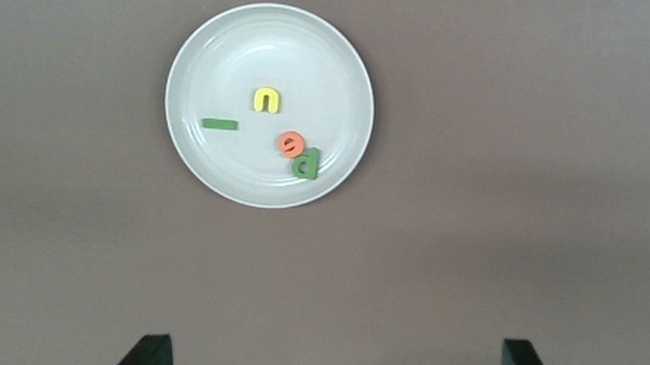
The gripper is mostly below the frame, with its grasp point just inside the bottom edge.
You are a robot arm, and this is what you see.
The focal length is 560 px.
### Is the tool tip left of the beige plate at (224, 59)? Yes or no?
No

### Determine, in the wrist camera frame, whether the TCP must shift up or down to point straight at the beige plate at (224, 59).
Up

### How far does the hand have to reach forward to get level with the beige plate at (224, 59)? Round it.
Approx. 39 centimeters

